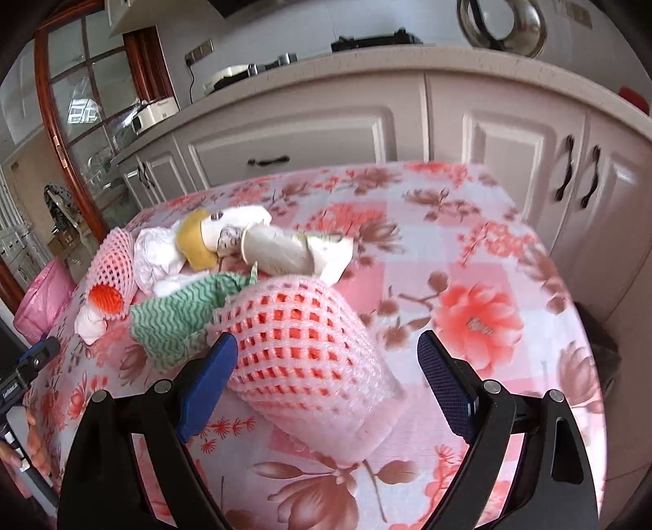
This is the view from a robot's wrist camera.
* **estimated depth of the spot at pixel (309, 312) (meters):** 0.119
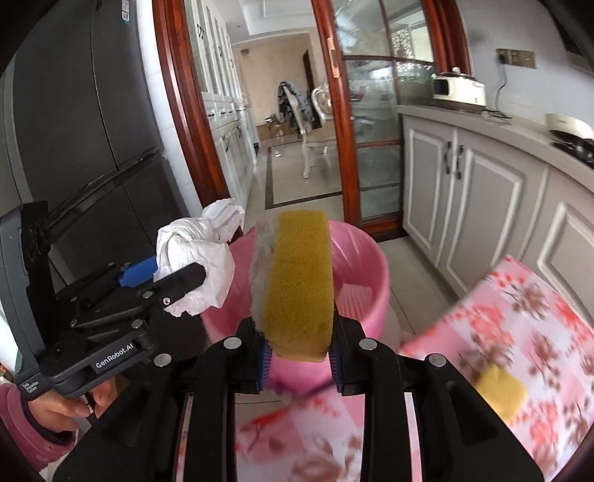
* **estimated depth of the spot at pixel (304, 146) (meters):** 2.235
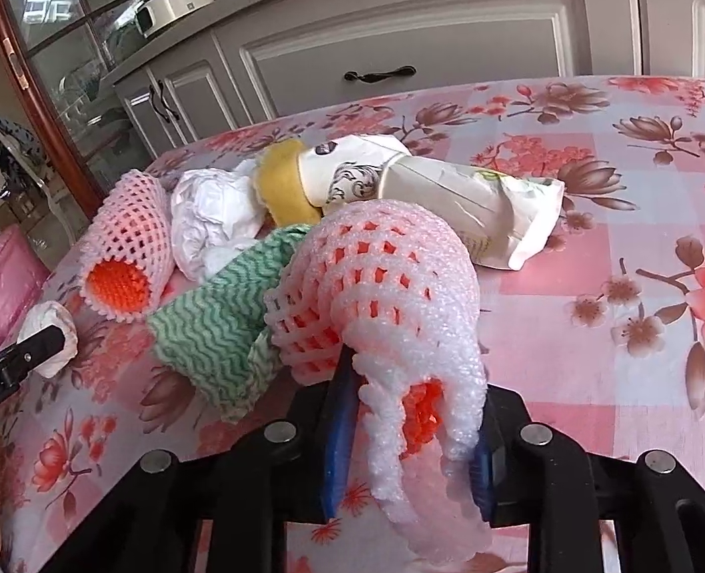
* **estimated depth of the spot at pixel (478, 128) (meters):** 0.310
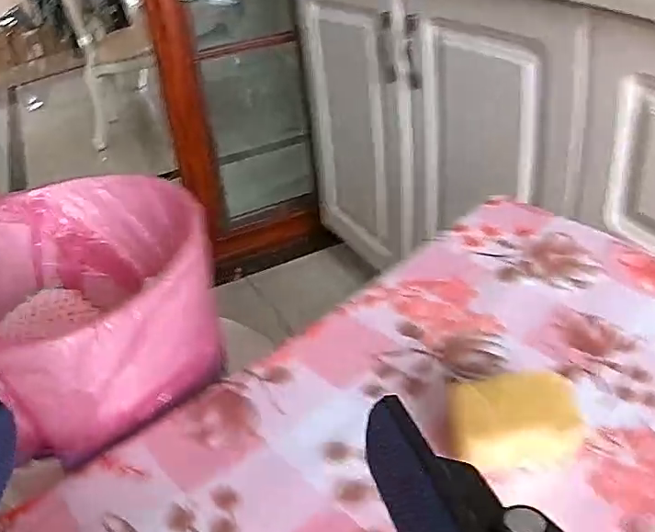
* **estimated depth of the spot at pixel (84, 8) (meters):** 2.170
